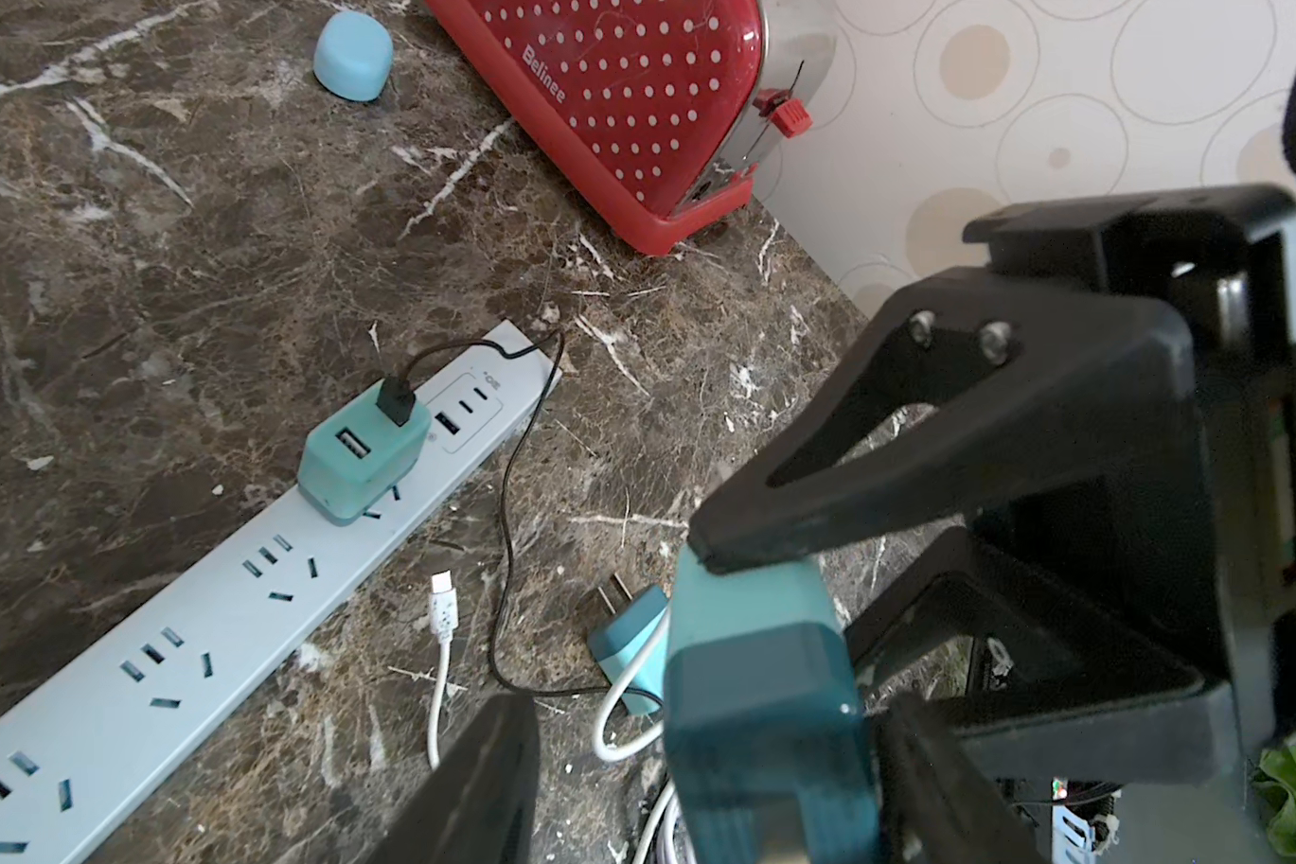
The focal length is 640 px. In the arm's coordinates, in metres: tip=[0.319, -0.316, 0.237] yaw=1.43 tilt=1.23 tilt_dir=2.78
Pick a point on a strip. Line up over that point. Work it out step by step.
Strip: at (194, 643)
Where the gripper would land: (701, 723)
Offset right in the image ≈ -0.084 m
Offset up in the image ≈ 0.049 m
Image right, in the arm's axes = (cos(yaw), sin(yaw)) = (cos(1.43), sin(1.43)) = (0.140, 0.990)
Image up, in the arm's axes = (-sin(yaw), cos(yaw)) = (-0.990, 0.140)
Move = offset right × image right + offset up × image up = -0.084 × (0.140, 0.990) + 0.049 × (-0.990, 0.140) = (-0.060, -0.076) m
Target = tip + move = (0.319, -0.316) + (-0.060, -0.076) = (0.259, -0.392) m
Distance to move = √((-0.060)² + (-0.076)²) = 0.097 m
Already lined up (within 0.02 m)? 0.097 ≥ 0.02, so no
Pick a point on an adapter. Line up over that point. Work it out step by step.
Adapter: at (769, 742)
Where the gripper would land: (701, 723)
Offset right in the image ≈ 0.001 m
Offset up in the image ≈ -0.005 m
Image right, in the arm's axes = (cos(yaw), sin(yaw)) = (cos(1.43), sin(1.43)) = (0.140, 0.990)
Image up, in the arm's axes = (-sin(yaw), cos(yaw)) = (-0.990, 0.140)
Move = offset right × image right + offset up × image up = 0.001 × (0.140, 0.990) + (-0.005) × (-0.990, 0.140) = (0.005, 0.000) m
Target = tip + move = (0.319, -0.316) + (0.005, 0.000) = (0.324, -0.316) m
Distance to move = √(0.005² + 0.000²) = 0.005 m
Already lined up (within 0.02 m)? 0.005 < 0.02, so yes
